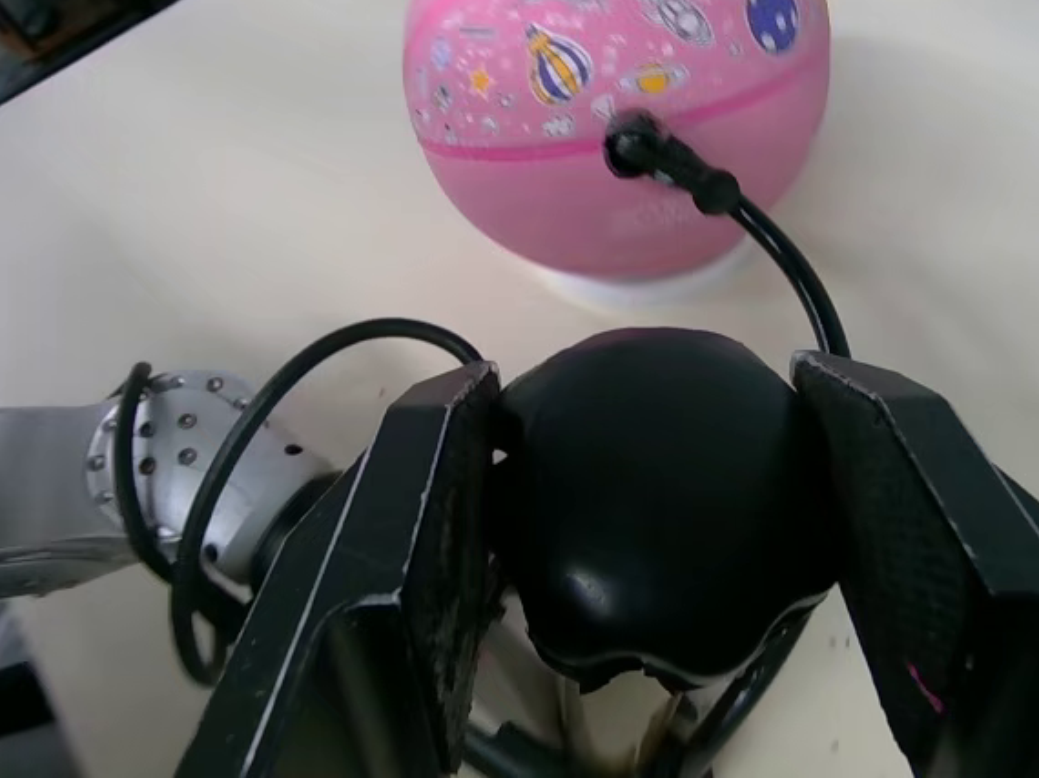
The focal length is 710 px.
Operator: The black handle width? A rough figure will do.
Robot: 4cm.
